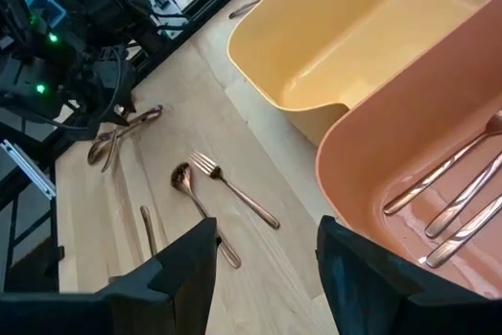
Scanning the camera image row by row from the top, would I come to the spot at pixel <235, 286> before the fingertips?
No.
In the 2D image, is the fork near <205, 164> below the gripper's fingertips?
No.
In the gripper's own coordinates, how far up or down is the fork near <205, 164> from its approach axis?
The up/down offset of the fork near <205, 164> from the tool axis, in the gripper's frame, is 95 millimetres down.
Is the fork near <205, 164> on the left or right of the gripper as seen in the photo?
The side of the gripper that the fork near <205, 164> is on is the left.
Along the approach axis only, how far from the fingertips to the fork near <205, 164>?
The fingertips would draw level with the fork near <205, 164> after a forward move of 347 millimetres.
